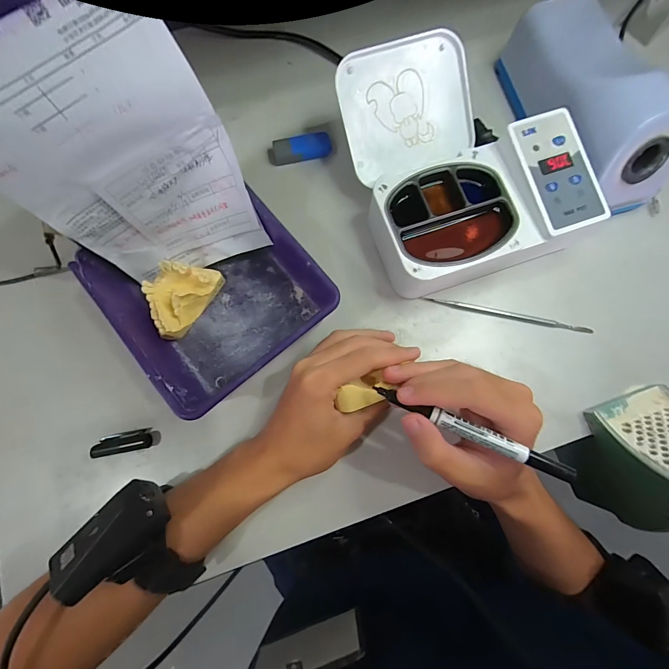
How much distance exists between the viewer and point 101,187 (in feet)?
0.799

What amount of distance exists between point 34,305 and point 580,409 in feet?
1.721

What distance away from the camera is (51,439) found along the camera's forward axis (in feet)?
0.999

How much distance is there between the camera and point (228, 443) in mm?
308

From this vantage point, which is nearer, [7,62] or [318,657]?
[7,62]

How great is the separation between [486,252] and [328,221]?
161 millimetres

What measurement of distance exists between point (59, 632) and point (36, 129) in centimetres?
31.7

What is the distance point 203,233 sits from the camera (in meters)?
0.311

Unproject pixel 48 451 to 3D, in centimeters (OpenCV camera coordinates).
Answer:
(-25.8, 10.5, 30.2)

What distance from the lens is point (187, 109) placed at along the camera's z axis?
23.4 cm

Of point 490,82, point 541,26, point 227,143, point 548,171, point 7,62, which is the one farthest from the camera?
point 490,82

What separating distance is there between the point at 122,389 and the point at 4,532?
0.489 ft

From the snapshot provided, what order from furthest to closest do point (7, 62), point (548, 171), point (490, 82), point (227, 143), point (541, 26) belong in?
1. point (490, 82)
2. point (541, 26)
3. point (548, 171)
4. point (227, 143)
5. point (7, 62)

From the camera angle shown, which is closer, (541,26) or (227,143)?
(227,143)

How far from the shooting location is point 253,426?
1.019 feet

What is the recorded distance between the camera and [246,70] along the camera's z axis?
0.381 meters

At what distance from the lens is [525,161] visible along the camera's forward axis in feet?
0.964

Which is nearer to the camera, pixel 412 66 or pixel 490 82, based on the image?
pixel 412 66

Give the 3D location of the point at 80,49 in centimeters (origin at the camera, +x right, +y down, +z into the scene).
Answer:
(-14.7, -16.5, 19.3)

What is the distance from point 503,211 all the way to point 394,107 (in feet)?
0.469

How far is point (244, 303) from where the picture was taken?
1.084 ft

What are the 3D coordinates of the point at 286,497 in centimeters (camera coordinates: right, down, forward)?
(-4.4, 14.8, 30.3)

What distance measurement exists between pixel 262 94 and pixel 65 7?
0.737 ft
